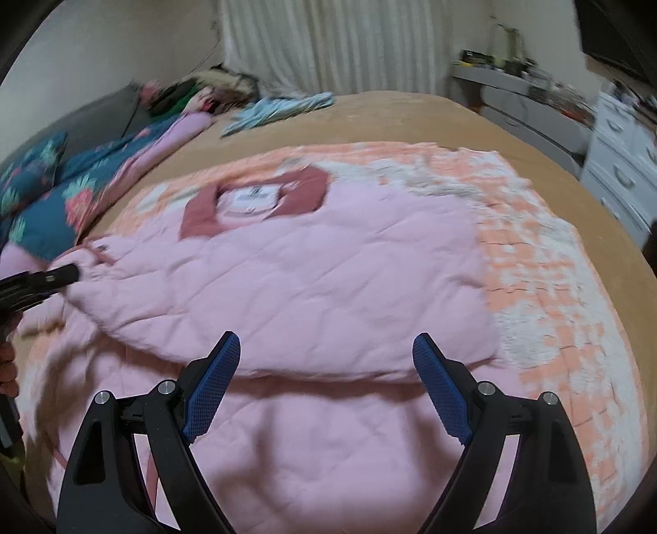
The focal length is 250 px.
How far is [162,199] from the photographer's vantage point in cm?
50.3

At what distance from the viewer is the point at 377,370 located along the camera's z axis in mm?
146

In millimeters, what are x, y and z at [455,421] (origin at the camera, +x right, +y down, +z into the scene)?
(41, 49, 62)

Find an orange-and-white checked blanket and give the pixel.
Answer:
(554, 267)

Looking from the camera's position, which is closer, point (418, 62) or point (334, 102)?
point (334, 102)

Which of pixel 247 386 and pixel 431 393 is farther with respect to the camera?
pixel 247 386

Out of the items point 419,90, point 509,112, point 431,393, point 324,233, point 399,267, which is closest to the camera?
point 431,393

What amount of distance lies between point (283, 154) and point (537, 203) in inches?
20.22

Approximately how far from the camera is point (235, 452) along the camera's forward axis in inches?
4.95

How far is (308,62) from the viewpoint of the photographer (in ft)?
5.968

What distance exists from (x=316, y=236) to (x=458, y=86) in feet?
9.252

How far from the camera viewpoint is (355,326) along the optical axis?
0.160 metres

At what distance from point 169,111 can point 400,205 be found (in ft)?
6.760

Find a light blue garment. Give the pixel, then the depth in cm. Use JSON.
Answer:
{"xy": [279, 109], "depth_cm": 86.4}

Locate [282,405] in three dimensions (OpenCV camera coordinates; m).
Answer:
(-0.030, 0.092, 0.151)

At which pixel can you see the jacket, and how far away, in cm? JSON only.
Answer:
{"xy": [288, 267], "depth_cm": 19.8}

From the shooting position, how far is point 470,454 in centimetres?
4.2

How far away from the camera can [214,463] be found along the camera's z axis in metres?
0.119

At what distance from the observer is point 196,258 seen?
0.215 m

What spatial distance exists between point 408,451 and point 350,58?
2712 mm

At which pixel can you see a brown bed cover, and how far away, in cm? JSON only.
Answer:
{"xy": [411, 119], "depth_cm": 67.9}
